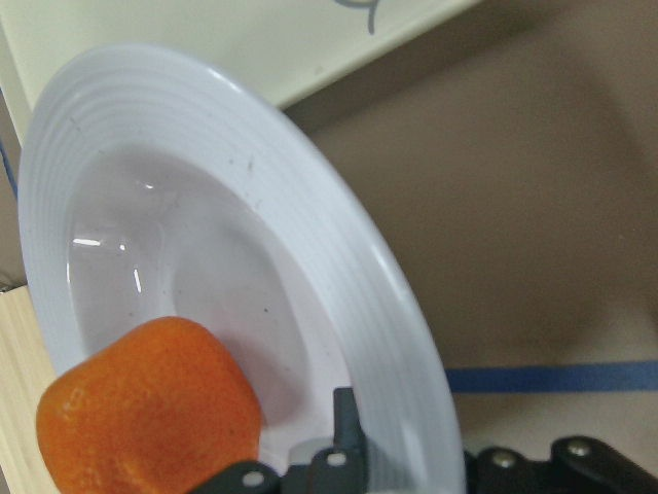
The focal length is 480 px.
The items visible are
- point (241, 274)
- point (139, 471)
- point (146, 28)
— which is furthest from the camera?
point (146, 28)

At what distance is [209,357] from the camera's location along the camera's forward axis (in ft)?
0.56

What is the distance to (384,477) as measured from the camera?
0.12 metres

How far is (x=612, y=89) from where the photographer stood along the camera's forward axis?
13.4 centimetres

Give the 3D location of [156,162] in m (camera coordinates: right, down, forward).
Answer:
(-0.055, -0.027, 0.151)

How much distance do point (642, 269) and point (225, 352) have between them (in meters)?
0.14

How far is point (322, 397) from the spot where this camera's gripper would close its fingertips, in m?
0.02

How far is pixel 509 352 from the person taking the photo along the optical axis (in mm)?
166

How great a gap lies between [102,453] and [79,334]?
0.09 metres

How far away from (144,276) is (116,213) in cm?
3.2

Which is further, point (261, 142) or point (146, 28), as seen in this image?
point (146, 28)

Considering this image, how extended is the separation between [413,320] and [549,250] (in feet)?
0.25

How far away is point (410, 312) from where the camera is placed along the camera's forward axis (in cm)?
10.0

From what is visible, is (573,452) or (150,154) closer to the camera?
(573,452)

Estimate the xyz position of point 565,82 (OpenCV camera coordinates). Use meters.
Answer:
(0.069, -0.049, 0.140)

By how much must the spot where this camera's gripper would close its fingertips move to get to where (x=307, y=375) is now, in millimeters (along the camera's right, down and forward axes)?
(-20, -14, 4)

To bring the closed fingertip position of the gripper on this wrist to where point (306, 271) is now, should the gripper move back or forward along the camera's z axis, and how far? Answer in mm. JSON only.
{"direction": "back", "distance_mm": 47}

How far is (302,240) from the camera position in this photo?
0.11 m

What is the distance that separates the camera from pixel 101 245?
0.20 metres

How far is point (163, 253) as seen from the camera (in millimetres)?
195

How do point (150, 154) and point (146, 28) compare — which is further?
point (146, 28)

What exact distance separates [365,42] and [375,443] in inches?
5.27

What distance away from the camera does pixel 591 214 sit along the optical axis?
0.14 metres

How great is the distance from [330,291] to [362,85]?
9.8 cm

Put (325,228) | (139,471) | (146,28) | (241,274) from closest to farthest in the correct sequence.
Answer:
(325,228) → (139,471) → (241,274) → (146,28)

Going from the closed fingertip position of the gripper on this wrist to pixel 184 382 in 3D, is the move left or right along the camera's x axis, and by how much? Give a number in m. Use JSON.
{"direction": "left", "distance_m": 0.062}

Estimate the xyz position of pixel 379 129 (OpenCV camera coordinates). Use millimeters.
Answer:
(18, -45, 178)
